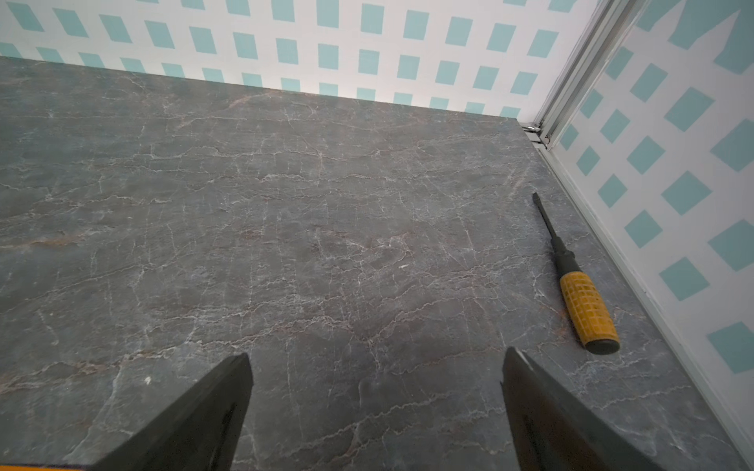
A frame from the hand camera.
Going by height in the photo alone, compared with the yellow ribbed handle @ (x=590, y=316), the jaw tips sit lower.
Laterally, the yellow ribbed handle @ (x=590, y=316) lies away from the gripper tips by 15.4cm to the right.
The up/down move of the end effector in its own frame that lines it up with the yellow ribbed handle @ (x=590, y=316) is 4.7cm down.
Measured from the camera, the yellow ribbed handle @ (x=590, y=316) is 18.5cm away.
